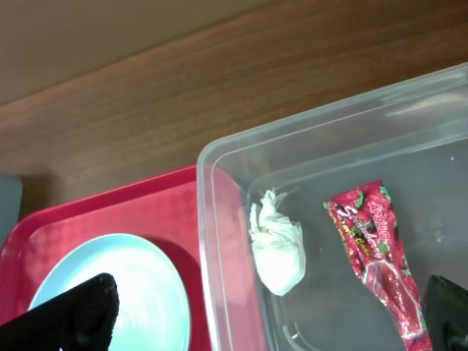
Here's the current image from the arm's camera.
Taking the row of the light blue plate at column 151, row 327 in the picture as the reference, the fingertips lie above it.
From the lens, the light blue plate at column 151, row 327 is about 30.2 centimeters away.
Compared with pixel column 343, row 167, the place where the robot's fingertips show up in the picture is lower.
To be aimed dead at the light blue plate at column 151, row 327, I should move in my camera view down.
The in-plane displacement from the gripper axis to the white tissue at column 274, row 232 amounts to 0.3 centimeters to the right and 9.0 centimeters down.
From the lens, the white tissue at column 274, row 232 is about 27.5 centimeters away.
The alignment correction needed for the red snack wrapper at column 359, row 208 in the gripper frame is 7.7 centimeters to the right and 7.5 centimeters down.
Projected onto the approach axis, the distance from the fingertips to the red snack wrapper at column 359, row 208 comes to 17.2 centimeters.
